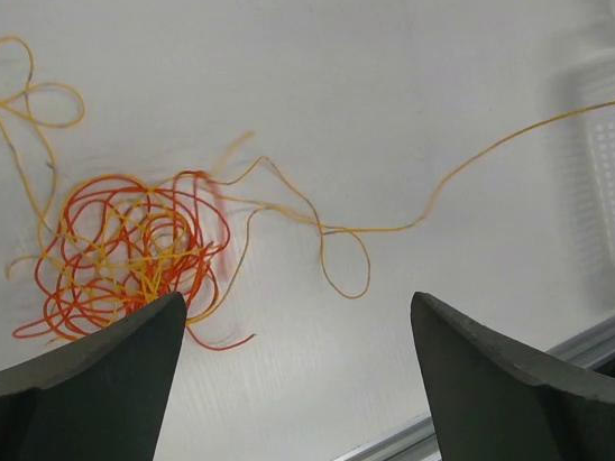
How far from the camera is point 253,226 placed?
1.092 ft

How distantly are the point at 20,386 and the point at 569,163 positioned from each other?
540mm

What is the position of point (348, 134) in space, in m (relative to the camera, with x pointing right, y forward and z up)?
(0.031, 0.370, 0.079)

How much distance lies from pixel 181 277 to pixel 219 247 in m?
0.035

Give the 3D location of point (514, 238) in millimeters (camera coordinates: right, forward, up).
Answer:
(206, 452, -8)

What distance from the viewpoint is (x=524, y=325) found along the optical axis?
18.03 inches

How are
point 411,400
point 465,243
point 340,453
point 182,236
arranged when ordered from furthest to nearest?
1. point 465,243
2. point 411,400
3. point 340,453
4. point 182,236

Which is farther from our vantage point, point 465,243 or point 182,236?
point 465,243

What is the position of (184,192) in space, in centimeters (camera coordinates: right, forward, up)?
(-8.9, 31.1, 2.7)

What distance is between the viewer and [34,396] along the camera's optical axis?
0.067m

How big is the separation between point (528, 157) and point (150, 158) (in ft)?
1.207

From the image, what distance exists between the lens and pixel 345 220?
368 millimetres

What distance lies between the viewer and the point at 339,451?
36.3cm

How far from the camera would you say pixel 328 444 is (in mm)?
358

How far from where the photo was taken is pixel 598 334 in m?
0.512

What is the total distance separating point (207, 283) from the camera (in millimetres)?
316

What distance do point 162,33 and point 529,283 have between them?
409 mm

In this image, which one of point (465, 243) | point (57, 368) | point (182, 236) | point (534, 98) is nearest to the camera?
point (57, 368)

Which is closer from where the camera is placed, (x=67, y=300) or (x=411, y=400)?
(x=67, y=300)

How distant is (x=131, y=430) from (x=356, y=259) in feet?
0.924

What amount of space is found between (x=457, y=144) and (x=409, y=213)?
86mm

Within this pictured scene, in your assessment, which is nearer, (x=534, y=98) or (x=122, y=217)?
(x=122, y=217)

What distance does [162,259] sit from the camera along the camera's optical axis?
301 mm
